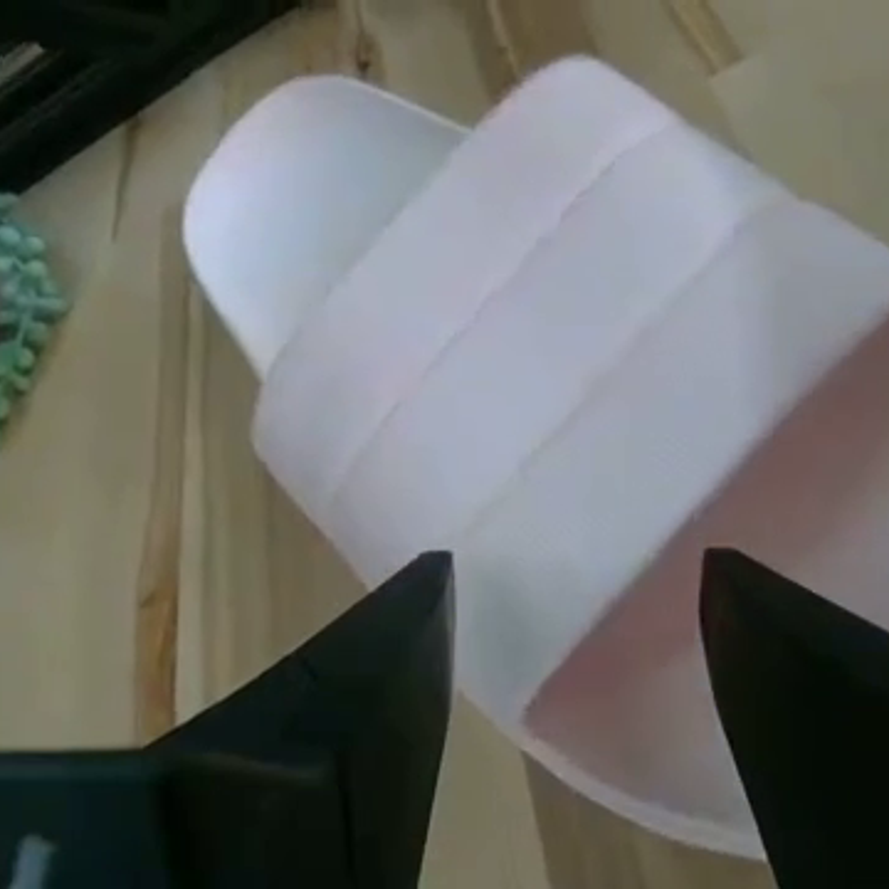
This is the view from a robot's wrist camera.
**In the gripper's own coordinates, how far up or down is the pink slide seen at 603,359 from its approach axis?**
2.7 centimetres up.

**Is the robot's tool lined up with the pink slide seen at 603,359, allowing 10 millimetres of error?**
No.

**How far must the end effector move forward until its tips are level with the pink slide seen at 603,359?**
About 1.6 centimetres.

